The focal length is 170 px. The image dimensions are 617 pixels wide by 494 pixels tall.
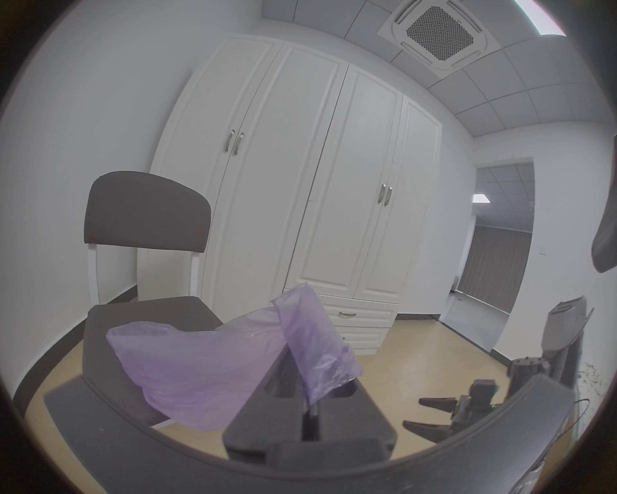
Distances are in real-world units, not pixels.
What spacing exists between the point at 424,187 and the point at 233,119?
1.130 metres

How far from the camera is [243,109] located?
60.6 cm

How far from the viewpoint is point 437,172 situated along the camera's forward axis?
0.882m

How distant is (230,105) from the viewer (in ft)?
1.928

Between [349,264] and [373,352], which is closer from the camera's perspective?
[349,264]

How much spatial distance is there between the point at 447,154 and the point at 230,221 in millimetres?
2482

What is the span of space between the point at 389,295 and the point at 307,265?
585 millimetres

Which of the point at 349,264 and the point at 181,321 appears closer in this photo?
the point at 181,321

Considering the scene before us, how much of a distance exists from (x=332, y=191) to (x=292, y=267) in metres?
0.412

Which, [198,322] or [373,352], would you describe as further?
[373,352]

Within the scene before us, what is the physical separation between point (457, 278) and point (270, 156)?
685.9 centimetres

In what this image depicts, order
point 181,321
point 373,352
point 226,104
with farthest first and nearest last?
point 373,352
point 226,104
point 181,321

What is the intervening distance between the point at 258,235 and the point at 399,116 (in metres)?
1.078

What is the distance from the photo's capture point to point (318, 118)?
68.8 centimetres

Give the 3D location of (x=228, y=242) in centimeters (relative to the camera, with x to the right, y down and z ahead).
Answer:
(-36.5, -2.5, 71.6)

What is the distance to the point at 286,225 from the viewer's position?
759 millimetres

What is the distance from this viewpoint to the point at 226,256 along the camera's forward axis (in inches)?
28.53

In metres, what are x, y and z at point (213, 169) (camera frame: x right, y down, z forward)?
(-0.422, -0.350, 0.638)

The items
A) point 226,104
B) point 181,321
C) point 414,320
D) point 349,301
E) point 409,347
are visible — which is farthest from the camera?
point 414,320

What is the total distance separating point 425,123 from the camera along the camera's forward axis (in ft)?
2.652

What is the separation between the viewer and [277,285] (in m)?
0.805

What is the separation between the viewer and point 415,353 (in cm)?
113.5

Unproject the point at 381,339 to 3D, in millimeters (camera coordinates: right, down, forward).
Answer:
(524, 654, 1037)
